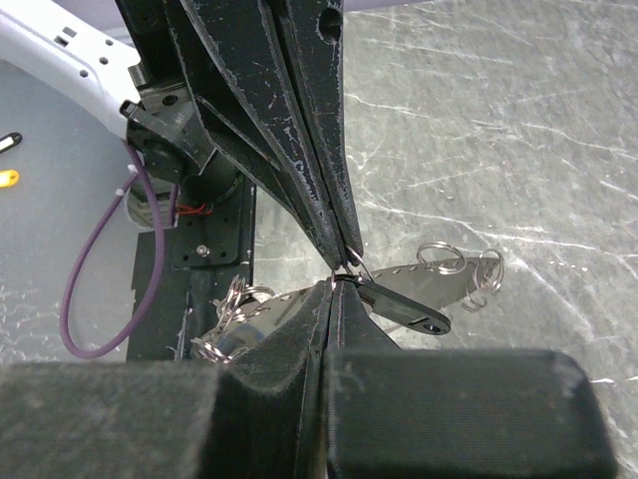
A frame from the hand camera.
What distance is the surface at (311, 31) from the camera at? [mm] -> 124 mm
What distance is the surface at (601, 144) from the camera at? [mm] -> 440 mm
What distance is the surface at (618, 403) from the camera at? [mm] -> 338 mm
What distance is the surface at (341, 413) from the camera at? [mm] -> 31 mm
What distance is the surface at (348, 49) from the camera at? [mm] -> 562 mm
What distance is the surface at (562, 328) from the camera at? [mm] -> 371 mm
